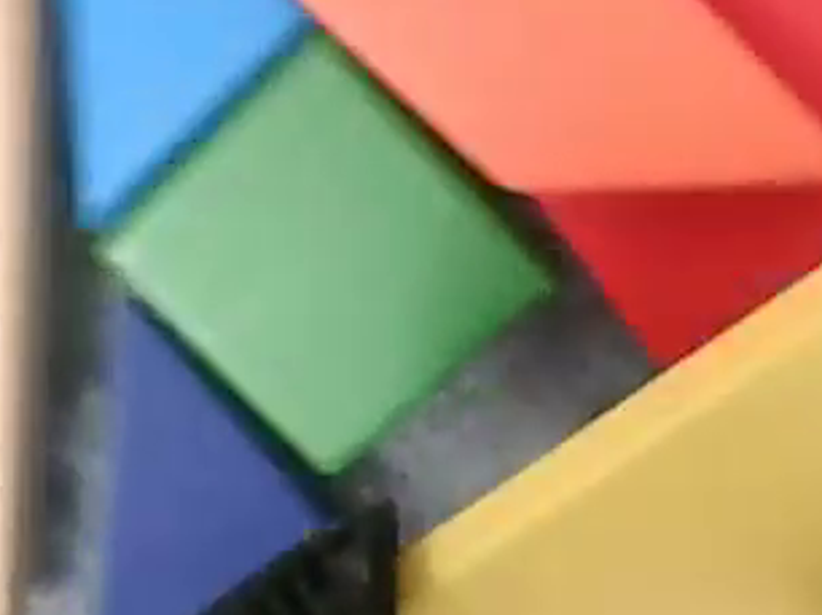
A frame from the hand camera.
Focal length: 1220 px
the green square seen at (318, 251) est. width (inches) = 1.3
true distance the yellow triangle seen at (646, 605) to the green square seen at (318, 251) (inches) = 1.9
